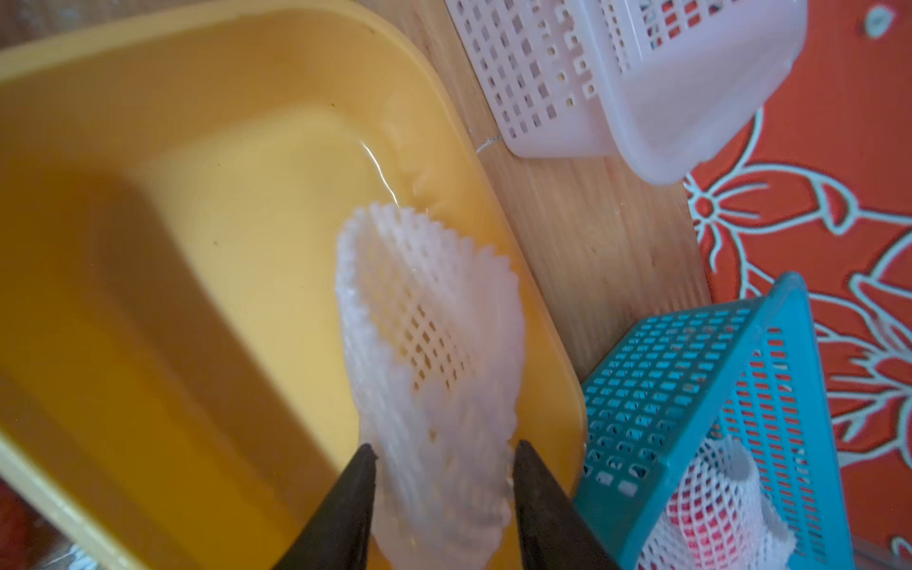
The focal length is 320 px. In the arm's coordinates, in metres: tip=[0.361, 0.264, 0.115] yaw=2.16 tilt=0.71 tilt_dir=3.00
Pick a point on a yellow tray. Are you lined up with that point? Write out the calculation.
Yellow tray: pixel (204, 131)
Where the gripper would land if lowered vertically: (448, 460)
Offset right in the image ~ -0.074 m
Offset up in the image ~ 0.111 m
Image right, in the arm's axes = (cos(yaw), sin(yaw)) = (cos(2.16), sin(2.16)) = (-0.556, 0.831)
Image up, in the arm's axes = (-sin(yaw), cos(yaw)) = (-0.831, -0.556)
Move = offset right * image right + offset up * image up = -0.074 * (-0.556, 0.831) + 0.111 * (-0.831, -0.556) = (-0.051, -0.123) m
Goal = tip + move = (0.361, 0.264) + (-0.051, -0.123) = (0.310, 0.141) m
Length of the move = sqrt((-0.051)**2 + (-0.123)**2) = 0.133 m
Lined up (within 0.02 m)? 0.133 >= 0.02, so no
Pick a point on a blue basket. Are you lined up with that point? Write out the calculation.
Blue basket: pixel (717, 369)
Where the gripper would land if lowered vertically: (448, 460)
Offset right in the image ~ 0.173 m
Offset up in the image ~ 0.008 m
Image right, in the arm's axes = (cos(yaw), sin(yaw)) = (cos(2.16), sin(2.16)) = (-0.556, 0.831)
Image up, in the arm's axes = (-sin(yaw), cos(yaw)) = (-0.831, -0.556)
Move = offset right * image right + offset up * image up = 0.173 * (-0.556, 0.831) + 0.008 * (-0.831, -0.556) = (-0.103, 0.139) m
Goal = tip + move = (0.361, 0.264) + (-0.103, 0.139) = (0.258, 0.403) m
Length of the move = sqrt((-0.103)**2 + 0.139**2) = 0.173 m
Lined up (within 0.02 m)? 0.173 >= 0.02, so no
